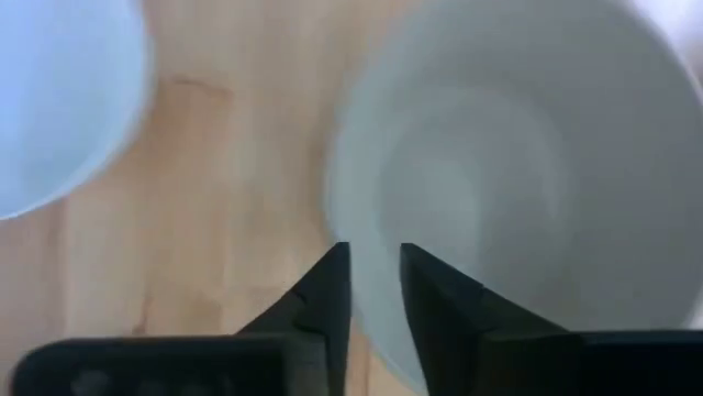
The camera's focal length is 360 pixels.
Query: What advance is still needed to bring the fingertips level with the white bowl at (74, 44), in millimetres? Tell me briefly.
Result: Roughly 120 mm ahead of the tips.
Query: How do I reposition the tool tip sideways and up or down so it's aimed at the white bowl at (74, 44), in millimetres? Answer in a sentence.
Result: It needs 166 mm to the left and 66 mm up.
